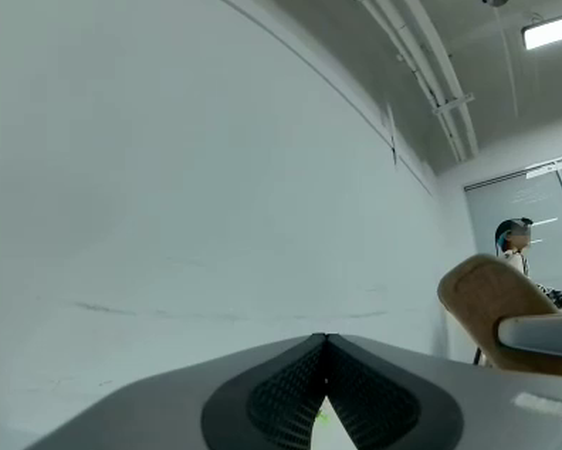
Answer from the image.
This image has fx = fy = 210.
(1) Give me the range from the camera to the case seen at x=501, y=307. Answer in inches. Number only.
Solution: 4.7
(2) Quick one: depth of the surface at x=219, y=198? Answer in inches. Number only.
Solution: 19.5
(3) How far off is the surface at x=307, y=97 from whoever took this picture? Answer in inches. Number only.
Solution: 31.3
